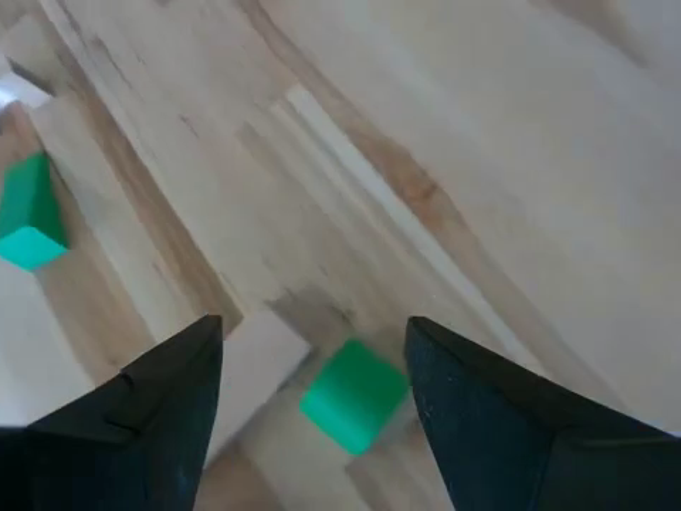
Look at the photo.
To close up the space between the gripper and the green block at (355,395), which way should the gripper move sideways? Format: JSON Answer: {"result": "right"}
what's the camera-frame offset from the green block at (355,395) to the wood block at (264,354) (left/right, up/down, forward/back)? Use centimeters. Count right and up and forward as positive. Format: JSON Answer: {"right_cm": -3.6, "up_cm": 1.2, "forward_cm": 2.0}
